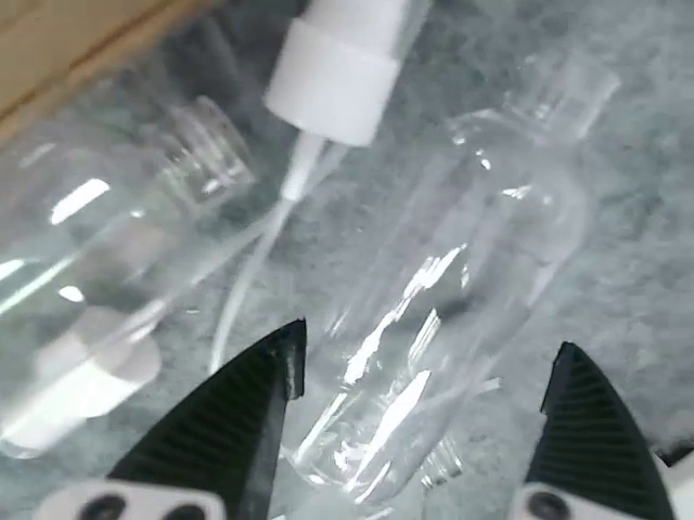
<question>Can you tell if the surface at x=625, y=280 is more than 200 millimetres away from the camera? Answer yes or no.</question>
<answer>no</answer>
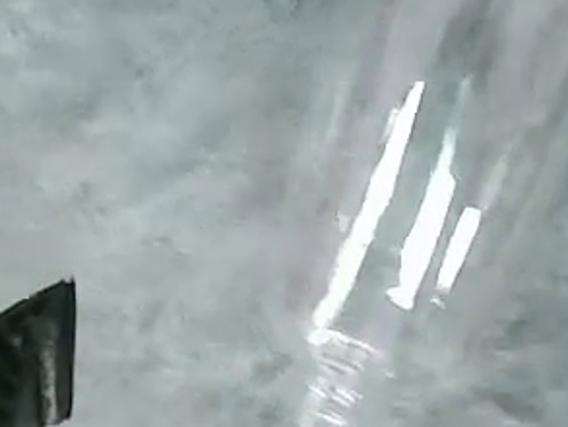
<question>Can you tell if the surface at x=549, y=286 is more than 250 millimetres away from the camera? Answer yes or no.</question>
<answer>no</answer>
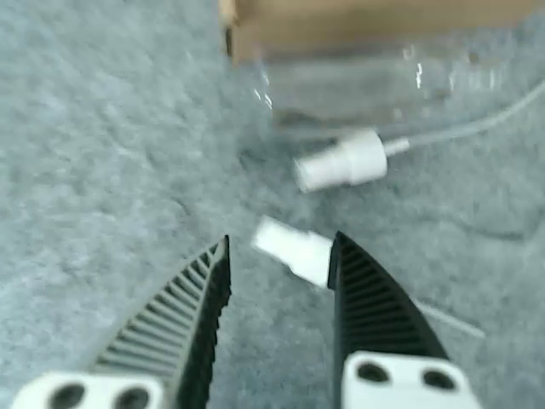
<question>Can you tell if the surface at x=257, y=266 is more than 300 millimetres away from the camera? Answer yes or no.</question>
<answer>no</answer>
